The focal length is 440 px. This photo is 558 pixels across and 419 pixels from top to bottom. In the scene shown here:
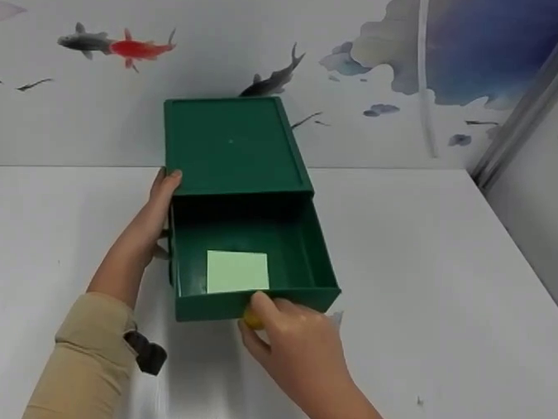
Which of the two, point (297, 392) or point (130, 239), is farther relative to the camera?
point (130, 239)

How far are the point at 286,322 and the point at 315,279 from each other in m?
0.148

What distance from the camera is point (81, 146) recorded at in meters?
0.772

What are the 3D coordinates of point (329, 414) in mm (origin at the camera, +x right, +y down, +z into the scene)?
(43, 187, 430)

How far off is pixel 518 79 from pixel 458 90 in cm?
9.6

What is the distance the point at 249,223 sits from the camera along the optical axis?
1.980 ft

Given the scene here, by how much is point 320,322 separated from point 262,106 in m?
0.350

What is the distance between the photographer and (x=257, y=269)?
559 millimetres

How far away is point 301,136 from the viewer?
87.8 centimetres

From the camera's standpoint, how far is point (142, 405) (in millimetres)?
573

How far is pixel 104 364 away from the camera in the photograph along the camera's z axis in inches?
16.42

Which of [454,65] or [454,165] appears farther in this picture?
[454,165]

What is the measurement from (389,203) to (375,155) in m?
0.112

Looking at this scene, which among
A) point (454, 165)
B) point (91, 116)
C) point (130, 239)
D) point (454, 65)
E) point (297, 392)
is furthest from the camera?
point (454, 165)

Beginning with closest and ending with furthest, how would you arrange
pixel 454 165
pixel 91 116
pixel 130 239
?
pixel 130 239 → pixel 91 116 → pixel 454 165

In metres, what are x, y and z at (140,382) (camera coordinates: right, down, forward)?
(-0.188, 0.236, 0.588)

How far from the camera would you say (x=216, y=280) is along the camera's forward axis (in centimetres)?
53.9

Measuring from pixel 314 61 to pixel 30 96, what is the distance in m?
0.502

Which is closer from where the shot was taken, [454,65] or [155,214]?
[155,214]

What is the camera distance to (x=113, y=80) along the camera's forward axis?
70.8cm

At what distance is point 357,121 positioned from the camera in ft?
2.883

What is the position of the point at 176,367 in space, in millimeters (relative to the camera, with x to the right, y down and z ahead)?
(-144, 220, 611)

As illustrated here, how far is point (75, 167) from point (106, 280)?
17.61 inches
